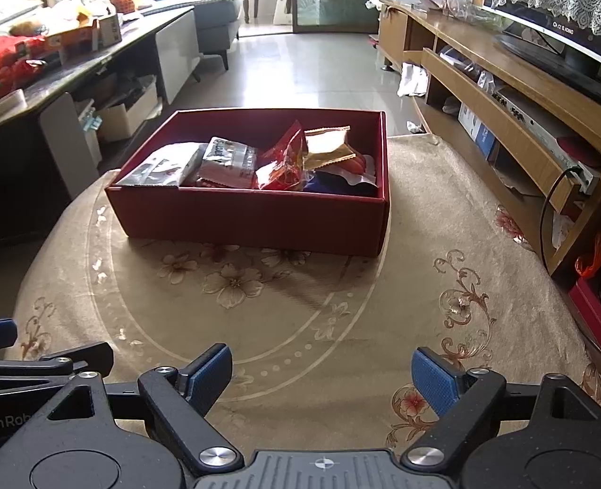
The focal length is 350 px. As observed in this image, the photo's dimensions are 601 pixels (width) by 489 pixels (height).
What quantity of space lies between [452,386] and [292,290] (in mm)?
221

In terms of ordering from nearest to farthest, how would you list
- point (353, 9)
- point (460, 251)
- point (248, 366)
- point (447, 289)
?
point (248, 366) < point (447, 289) < point (460, 251) < point (353, 9)

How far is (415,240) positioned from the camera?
340 millimetres

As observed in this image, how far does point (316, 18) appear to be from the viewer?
2.315 m

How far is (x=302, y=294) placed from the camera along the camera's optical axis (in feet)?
0.992

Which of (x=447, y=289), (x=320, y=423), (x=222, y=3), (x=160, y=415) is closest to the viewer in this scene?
(x=160, y=415)

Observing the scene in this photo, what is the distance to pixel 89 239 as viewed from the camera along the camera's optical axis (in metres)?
0.367

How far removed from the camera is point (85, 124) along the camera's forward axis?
640 millimetres

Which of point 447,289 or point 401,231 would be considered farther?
point 401,231

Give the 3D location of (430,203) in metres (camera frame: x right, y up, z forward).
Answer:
(0.146, 0.048, 0.377)

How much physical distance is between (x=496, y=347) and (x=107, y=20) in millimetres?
1068

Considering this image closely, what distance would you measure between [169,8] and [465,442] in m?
1.846

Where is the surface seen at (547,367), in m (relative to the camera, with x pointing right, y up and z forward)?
(0.210, -0.101, 0.233)

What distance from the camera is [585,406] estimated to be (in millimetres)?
58

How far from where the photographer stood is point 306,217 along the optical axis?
30.1 cm

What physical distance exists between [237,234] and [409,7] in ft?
4.264

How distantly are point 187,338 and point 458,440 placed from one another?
0.842 feet

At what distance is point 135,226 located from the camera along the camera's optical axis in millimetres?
347

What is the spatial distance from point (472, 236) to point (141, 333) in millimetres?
337

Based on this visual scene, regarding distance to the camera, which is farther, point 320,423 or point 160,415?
point 320,423

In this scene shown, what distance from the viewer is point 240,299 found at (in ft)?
0.991

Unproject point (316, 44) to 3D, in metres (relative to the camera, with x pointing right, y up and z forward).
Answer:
(0.082, 1.285, 2.004)

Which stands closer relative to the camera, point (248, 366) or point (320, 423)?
point (320, 423)
